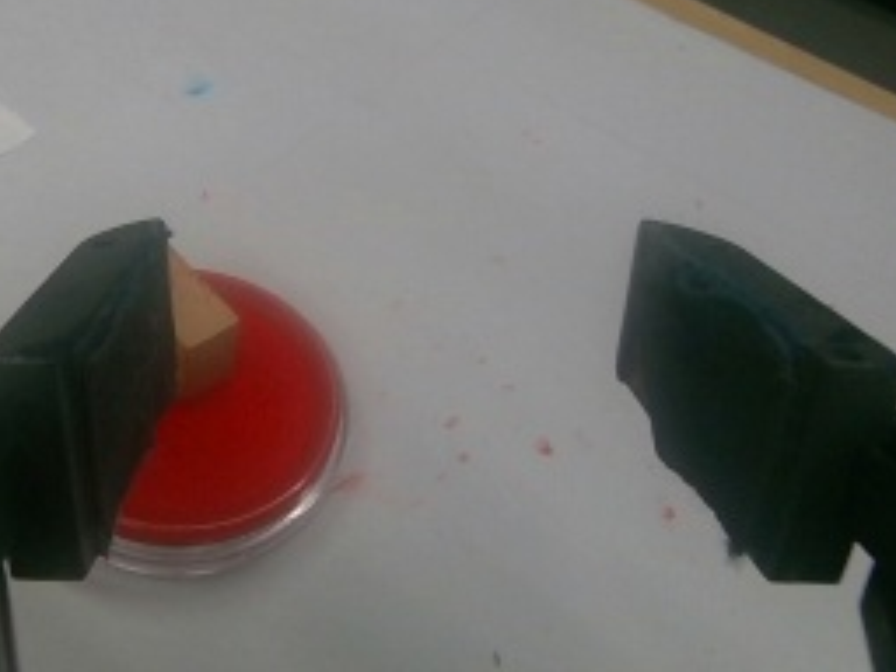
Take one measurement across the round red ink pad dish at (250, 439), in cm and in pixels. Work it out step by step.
True span ≈ 7.1 cm
Opposite edges: (200, 572), (289, 307)
Span in pixels = sqrt((289 - 200)^2 + (572 - 307)^2) = 280 px
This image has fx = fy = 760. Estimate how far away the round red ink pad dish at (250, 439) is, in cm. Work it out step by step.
Distance from the camera = focal length * true span / span in pixels = 760 * 7.1 / 280 = 19.3 cm
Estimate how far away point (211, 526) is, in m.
0.162
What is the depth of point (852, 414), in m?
0.068
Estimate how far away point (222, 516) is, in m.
0.164
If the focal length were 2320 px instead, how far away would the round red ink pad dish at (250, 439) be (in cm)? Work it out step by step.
Distance from the camera = focal length * true span / span in pixels = 2320 * 7.1 / 280 = 58.8 cm
